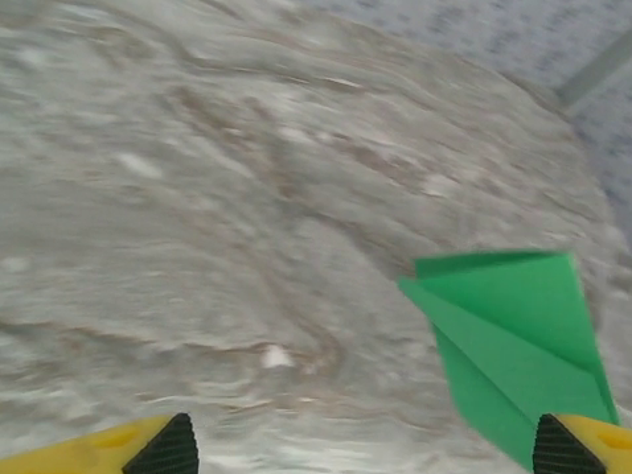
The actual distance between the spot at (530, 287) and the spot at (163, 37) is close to 40.1 centimeters.
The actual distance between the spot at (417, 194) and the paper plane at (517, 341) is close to 32.3 centimeters.
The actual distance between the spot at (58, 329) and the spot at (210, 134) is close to 20.4 centimeters.
